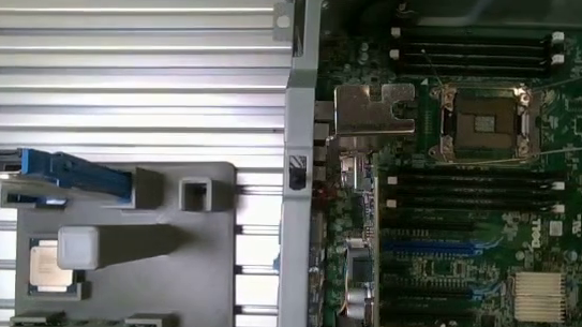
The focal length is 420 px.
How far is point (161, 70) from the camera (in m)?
0.429
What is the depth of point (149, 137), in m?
0.427
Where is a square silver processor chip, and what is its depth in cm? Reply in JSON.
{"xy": [46, 276], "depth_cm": 40.2}
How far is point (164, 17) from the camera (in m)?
0.430
